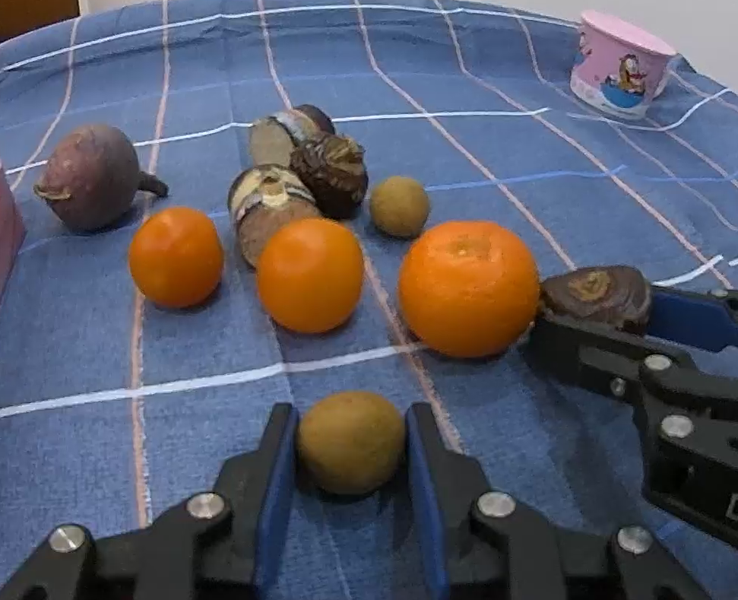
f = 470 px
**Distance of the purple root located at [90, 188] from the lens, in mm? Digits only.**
163

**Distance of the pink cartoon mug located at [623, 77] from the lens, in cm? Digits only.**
34.8

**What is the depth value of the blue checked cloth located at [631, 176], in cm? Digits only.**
25.7

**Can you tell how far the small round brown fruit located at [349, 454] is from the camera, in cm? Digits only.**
10.2

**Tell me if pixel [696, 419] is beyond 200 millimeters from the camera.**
No

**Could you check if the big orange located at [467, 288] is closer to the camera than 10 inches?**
Yes

